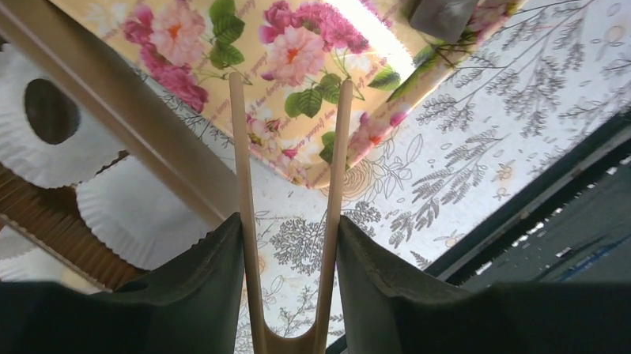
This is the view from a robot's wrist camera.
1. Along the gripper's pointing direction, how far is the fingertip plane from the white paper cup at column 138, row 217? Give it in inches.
2.0in
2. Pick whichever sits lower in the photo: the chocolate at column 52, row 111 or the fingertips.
the fingertips
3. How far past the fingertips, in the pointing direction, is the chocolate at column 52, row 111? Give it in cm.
6.9cm
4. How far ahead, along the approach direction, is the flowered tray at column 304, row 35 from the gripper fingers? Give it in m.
0.098m
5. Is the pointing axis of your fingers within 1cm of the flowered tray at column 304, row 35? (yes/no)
no
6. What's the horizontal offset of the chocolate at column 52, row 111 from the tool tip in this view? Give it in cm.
13.6cm left
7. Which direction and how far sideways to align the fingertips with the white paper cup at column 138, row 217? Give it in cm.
11.0cm left
